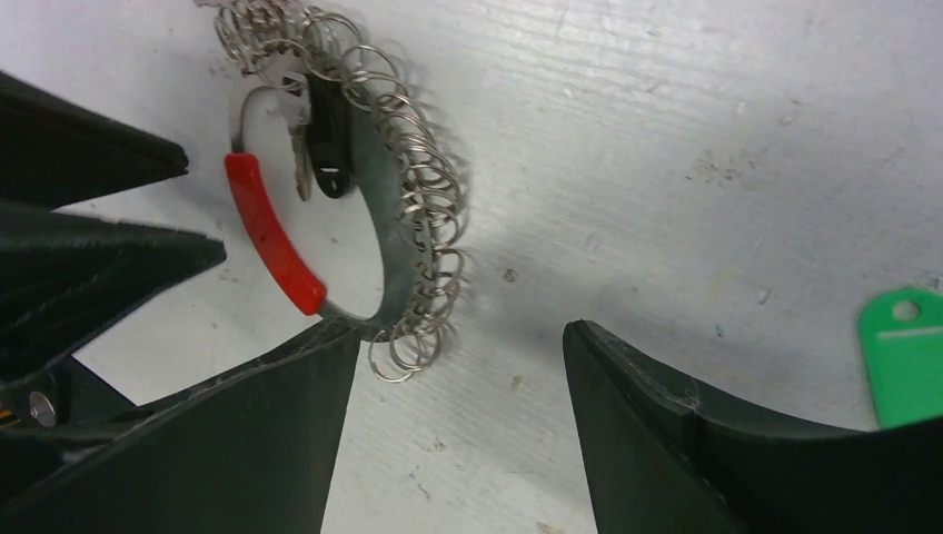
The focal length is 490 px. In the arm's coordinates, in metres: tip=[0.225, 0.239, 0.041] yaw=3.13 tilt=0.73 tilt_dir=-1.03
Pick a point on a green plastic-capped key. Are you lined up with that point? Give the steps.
Green plastic-capped key: pixel (903, 354)
Spot straight below the gripper: (501, 291)
Gap right in the image ≈ 0.119 m
Gap up in the image ≈ 0.000 m
Image right, in the arm's axes = (cos(yaw), sin(yaw)) = (cos(3.13), sin(3.13)) = (-1.000, 0.012)
Image up, in the arm's axes = (-sin(yaw), cos(yaw)) = (-0.012, -1.000)
Move = gap right × image right + gap up × image up = 0.119 × (-1.000, 0.012) + 0.000 × (-0.012, -1.000) = (-0.119, 0.001) m
Target = tip + move = (0.225, 0.239) + (-0.119, 0.001) = (0.106, 0.240) m
Length of the move = √((-0.119)² + 0.001²) = 0.119 m
Lined up (within 0.02 m)? 0.119 ≥ 0.02, so no
